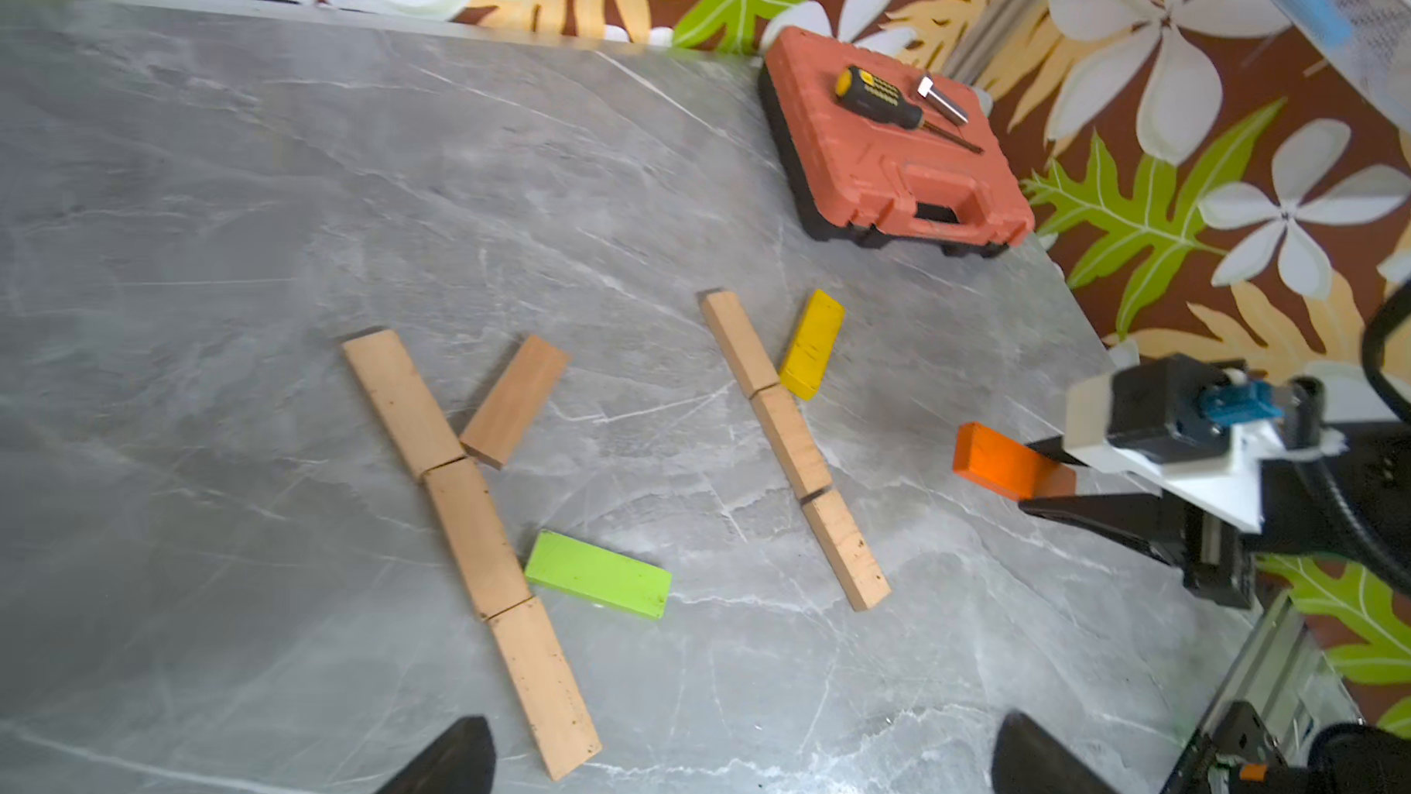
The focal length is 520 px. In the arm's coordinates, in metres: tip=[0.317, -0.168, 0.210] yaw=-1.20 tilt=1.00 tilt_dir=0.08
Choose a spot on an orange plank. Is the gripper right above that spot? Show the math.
Orange plank: pixel (1005, 471)
Going straight down, the gripper lands at: (578, 737)
Error right in the image ≈ 0.211 m
Error up in the image ≈ 0.129 m
Image right, in the arm's axes = (cos(yaw), sin(yaw)) = (cos(-1.20), sin(-1.20)) = (0.362, -0.932)
Image up, in the arm's axes = (-sin(yaw), cos(yaw)) = (0.932, 0.362)
Move = error right · image right + error up · image up = 0.211 · (0.362, -0.932) + 0.129 · (0.932, 0.362) = (0.197, -0.150) m
Target = tip + move = (0.317, -0.168) + (0.197, -0.150) = (0.514, -0.318) m
Distance to move = √(0.197² + (-0.150)²) = 0.248 m
Lined up (within 0.02 m)? 0.248 ≥ 0.02, so no
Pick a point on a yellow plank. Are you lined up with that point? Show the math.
Yellow plank: pixel (813, 342)
Going straight down, the gripper lands at: (578, 737)
Error right in the image ≈ 0.142 m
Error up in the image ≈ 0.255 m
Image right, in the arm's axes = (cos(yaw), sin(yaw)) = (cos(-1.20), sin(-1.20)) = (0.362, -0.932)
Image up, in the arm's axes = (-sin(yaw), cos(yaw)) = (0.932, 0.362)
Move = error right · image right + error up · image up = 0.142 · (0.362, -0.932) + 0.255 · (0.932, 0.362) = (0.289, -0.040) m
Target = tip + move = (0.317, -0.168) + (0.289, -0.040) = (0.606, -0.208) m
Distance to move = √(0.289² + (-0.040)²) = 0.292 m
Lined up (within 0.02 m)? 0.292 ≥ 0.02, so no
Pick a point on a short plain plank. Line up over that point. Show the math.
Short plain plank: pixel (515, 401)
Going straight down, the gripper lands at: (578, 737)
Error right in the image ≈ -0.056 m
Error up in the image ≈ 0.156 m
Image right, in the arm's axes = (cos(yaw), sin(yaw)) = (cos(-1.20), sin(-1.20)) = (0.362, -0.932)
Image up, in the arm's axes = (-sin(yaw), cos(yaw)) = (0.932, 0.362)
Move = error right · image right + error up · image up = -0.056 · (0.362, -0.932) + 0.156 · (0.932, 0.362) = (0.125, 0.109) m
Target = tip + move = (0.317, -0.168) + (0.125, 0.109) = (0.442, -0.059) m
Distance to move = √(0.125² + 0.109²) = 0.166 m
Lined up before the move (within 0.02 m)? 0.166 ≥ 0.02, so no
